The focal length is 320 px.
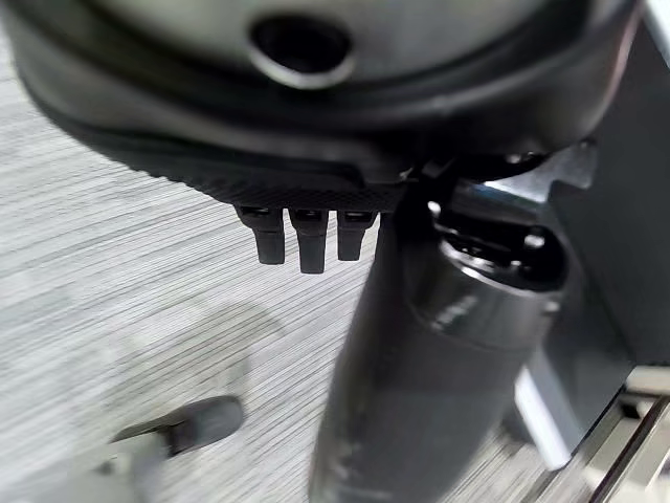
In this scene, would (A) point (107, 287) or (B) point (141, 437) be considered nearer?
(B) point (141, 437)

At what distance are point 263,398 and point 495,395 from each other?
59.4cm

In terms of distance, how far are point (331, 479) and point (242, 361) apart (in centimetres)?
53.3

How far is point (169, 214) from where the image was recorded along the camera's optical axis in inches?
23.22

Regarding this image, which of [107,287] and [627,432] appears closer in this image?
[107,287]

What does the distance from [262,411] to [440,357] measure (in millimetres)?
600

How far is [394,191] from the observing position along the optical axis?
0.240ft

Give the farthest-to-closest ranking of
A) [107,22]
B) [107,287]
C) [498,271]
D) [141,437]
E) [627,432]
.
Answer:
[627,432] > [107,287] > [141,437] > [498,271] > [107,22]

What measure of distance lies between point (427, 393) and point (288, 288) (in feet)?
1.89

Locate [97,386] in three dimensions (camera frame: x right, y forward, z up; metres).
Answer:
(-0.407, 0.511, -0.198)

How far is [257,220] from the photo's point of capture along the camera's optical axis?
11.6cm

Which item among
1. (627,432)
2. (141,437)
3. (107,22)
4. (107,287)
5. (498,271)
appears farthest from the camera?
(627,432)

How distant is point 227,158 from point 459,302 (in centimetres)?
5.7

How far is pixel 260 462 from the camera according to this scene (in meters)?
0.58

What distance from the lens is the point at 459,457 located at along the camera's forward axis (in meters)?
0.09

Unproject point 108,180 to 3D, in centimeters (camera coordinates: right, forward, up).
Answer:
(-43.1, 56.6, 14.7)

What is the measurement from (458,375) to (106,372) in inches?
24.75

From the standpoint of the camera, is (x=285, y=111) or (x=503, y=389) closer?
(x=285, y=111)

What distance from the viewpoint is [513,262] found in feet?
0.23

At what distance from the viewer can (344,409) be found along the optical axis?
9.8cm

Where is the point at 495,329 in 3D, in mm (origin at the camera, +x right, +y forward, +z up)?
(33, 71, -15)

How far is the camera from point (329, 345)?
0.65m

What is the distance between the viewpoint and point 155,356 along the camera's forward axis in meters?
0.55
